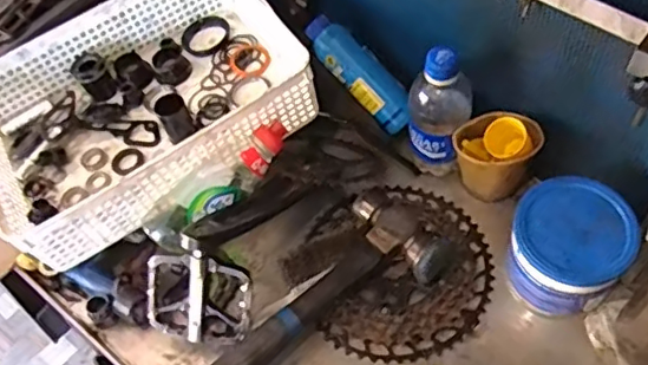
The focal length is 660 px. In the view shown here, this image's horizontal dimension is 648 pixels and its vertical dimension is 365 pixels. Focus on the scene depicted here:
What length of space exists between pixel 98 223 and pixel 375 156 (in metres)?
0.297

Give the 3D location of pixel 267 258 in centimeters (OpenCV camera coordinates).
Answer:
(-6.0, 8.0, 70.1)

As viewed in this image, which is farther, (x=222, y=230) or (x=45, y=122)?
(x=45, y=122)

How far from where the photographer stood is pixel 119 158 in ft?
2.359

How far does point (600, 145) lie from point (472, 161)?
11.8 centimetres

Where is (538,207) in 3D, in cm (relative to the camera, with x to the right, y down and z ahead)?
(19.1, 2.2, 58.3)

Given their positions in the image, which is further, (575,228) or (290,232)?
(290,232)

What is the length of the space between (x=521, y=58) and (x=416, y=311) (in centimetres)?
25.6

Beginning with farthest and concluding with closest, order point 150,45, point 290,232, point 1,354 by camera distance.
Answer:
1. point 1,354
2. point 150,45
3. point 290,232

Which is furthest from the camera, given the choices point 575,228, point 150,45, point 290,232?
point 150,45

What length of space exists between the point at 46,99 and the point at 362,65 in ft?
1.189

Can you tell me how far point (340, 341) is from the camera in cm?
63.2

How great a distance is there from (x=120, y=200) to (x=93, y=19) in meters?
0.241

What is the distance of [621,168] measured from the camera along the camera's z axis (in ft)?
1.996

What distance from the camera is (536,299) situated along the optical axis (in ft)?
1.995

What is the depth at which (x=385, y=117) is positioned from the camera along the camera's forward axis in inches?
28.64

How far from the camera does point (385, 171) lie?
0.726m

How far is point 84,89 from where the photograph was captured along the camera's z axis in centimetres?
75.4

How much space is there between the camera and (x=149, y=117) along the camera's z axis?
73.7cm

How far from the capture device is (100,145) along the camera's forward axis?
2.404 ft

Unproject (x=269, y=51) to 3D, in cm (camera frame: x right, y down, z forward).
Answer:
(-6.2, -15.1, 76.4)

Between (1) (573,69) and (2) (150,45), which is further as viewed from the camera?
(2) (150,45)

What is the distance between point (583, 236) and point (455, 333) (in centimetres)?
15.1
